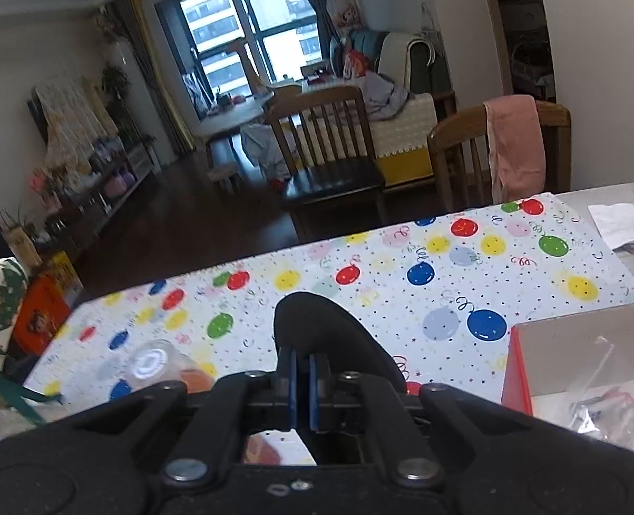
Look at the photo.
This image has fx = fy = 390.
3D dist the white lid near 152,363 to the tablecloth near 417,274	0.39 meters
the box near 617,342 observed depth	0.27 meters
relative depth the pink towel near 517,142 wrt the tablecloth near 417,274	0.41 meters
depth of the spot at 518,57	2.92 meters
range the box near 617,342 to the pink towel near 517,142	0.83 meters
